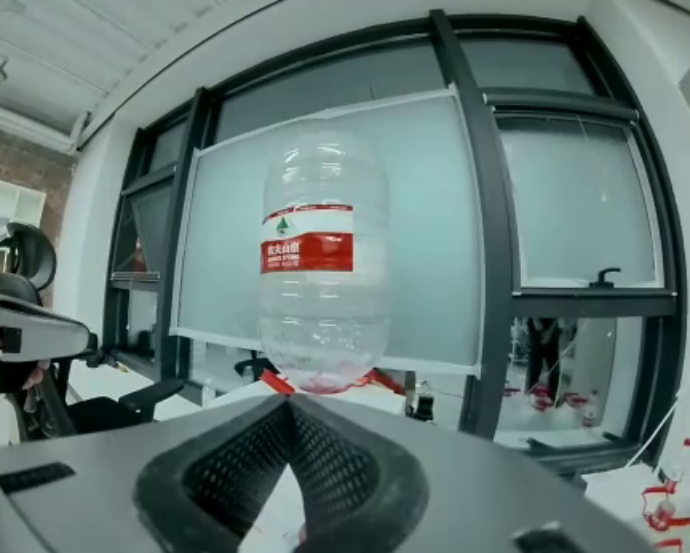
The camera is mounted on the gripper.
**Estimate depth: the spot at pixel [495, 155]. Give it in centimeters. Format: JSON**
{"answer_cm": 79.0}

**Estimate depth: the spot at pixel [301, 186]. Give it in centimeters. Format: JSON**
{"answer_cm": 34.3}

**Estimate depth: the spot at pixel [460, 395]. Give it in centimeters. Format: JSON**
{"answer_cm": 91.3}

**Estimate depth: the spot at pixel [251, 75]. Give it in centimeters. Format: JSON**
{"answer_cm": 121.8}

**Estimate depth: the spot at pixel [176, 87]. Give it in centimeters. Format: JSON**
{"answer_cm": 117.2}

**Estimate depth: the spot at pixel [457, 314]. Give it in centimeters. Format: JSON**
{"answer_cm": 86.2}

